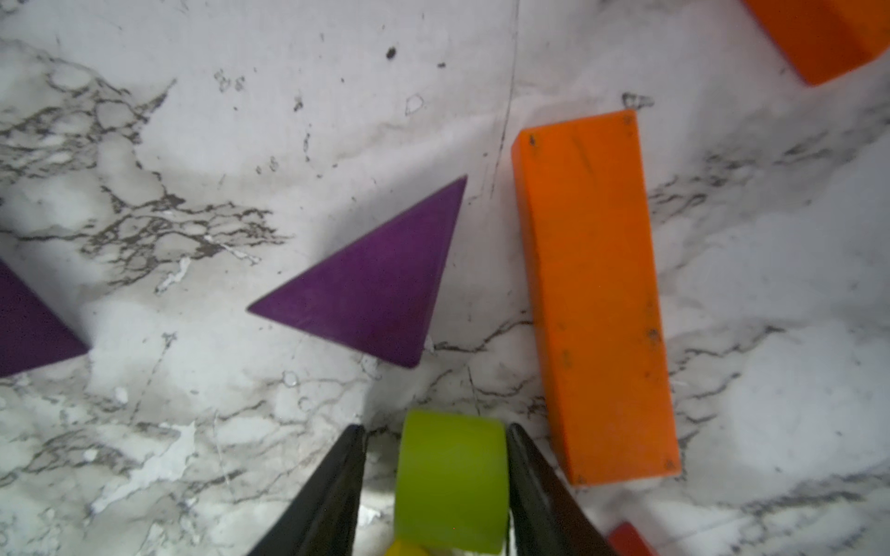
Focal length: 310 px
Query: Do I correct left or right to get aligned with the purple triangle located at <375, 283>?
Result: Left.
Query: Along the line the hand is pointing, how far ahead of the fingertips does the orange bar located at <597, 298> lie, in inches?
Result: Roughly 0.2in.
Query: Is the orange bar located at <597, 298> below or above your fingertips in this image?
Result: The orange bar located at <597, 298> appears above the fingertips in the image.
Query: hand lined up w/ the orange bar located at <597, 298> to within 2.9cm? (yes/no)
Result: No.
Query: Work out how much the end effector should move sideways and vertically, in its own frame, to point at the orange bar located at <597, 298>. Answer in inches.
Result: Go 1.6in right and 1.8in up.
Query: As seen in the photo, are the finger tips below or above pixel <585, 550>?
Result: The finger tips appear above pixel <585, 550> in the photo.
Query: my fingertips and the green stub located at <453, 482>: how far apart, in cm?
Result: Distance is 1.8cm.
